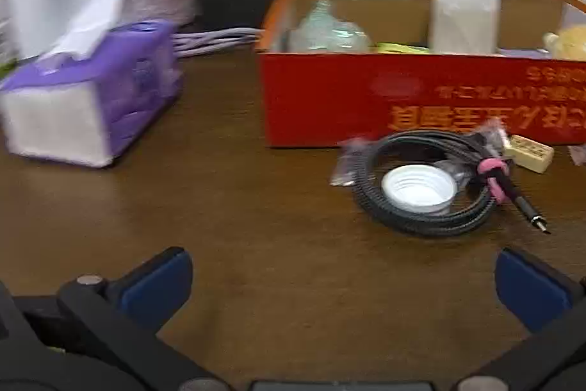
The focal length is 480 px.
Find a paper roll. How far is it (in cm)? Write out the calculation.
Position in the image: (464, 18)
Opposite edges: (431, 16), (499, 21)
Span in the image = sqrt((499 - 431)**2 + (21 - 16)**2) = 68 px
Real span ~ 6.7 cm
Depth = focal length * real span / span in the image = 480 * 6.7 / 68 = 47.3 cm
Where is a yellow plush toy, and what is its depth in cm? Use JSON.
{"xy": [585, 44], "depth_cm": 35.3}
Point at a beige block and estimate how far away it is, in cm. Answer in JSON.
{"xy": [530, 153], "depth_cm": 31.0}
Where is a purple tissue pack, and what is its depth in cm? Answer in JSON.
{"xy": [91, 102], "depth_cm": 28.1}
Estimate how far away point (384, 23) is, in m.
0.51
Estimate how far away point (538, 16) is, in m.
0.51
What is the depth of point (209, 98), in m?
0.41
